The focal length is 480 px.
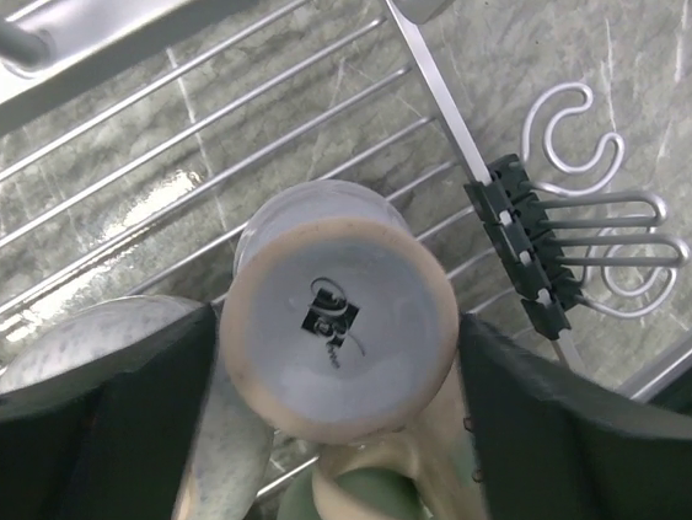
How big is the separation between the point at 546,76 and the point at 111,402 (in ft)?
0.885

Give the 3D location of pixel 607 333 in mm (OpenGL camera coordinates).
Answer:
(166, -47, -299)

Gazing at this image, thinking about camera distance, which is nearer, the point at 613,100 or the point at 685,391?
the point at 613,100

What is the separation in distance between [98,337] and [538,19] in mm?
265

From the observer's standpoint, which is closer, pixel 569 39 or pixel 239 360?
pixel 239 360

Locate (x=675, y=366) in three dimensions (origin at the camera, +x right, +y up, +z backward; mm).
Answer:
(215, -70, -306)

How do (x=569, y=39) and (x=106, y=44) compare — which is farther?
(x=569, y=39)

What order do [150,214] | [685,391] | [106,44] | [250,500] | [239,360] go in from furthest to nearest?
[685,391] → [150,214] → [250,500] → [239,360] → [106,44]

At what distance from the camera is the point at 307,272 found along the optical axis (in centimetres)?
13.4

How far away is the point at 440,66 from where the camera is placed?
10.20 inches

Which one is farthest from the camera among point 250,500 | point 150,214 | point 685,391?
point 685,391

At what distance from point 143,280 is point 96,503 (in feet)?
0.628

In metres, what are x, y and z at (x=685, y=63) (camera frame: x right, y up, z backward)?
(0.198, 0.115, -0.275)

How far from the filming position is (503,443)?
10.4 centimetres

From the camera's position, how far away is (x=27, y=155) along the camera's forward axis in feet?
0.784

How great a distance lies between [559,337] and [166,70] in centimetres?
23.2

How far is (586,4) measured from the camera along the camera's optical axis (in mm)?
262

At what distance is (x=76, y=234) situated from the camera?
0.827 feet

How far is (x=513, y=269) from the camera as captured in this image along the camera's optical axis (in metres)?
0.215

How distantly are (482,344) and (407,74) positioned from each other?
18.3 centimetres

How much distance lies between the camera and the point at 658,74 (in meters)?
0.274

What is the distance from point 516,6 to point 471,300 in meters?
0.165

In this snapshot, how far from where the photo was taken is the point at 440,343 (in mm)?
135
